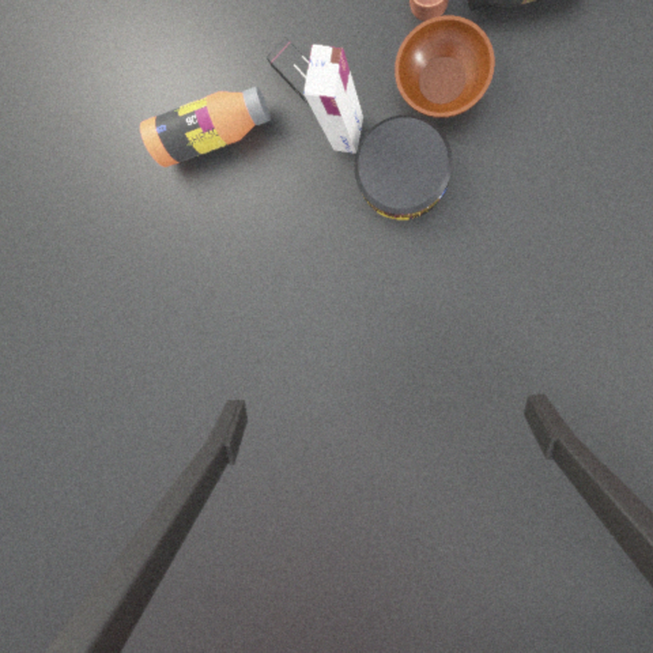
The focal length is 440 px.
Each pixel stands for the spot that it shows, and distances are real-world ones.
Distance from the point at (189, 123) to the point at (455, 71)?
243 mm
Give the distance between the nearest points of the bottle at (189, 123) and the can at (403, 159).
91 mm
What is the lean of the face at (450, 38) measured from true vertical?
42°
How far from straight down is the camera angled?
12°
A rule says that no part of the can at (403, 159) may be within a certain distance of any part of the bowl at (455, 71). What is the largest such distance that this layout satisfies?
4 mm
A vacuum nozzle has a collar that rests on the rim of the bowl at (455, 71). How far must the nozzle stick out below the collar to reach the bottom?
24 mm
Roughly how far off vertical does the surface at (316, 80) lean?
90°
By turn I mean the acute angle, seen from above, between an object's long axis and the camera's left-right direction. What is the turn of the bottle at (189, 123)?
17°
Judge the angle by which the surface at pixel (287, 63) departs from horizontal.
0°
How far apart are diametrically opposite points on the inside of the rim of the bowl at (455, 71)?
77 mm
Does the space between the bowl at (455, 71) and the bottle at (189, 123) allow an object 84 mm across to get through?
Yes
